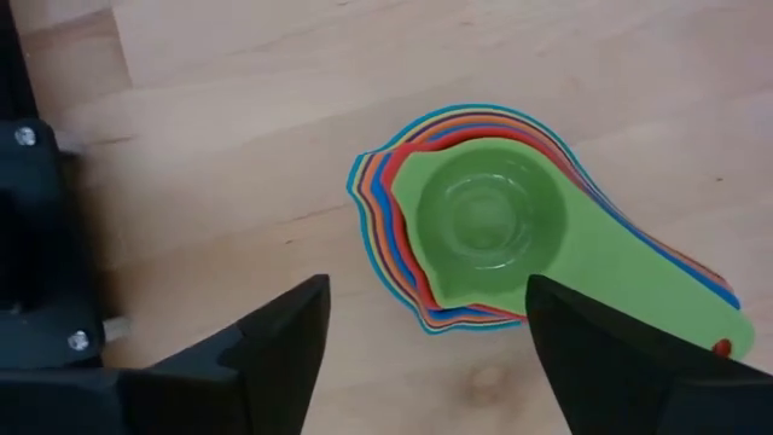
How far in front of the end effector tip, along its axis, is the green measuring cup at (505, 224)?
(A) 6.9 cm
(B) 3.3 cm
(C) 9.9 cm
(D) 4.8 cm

(B) 3.3 cm

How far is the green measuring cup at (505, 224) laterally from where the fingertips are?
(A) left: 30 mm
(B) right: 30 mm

(B) right: 30 mm

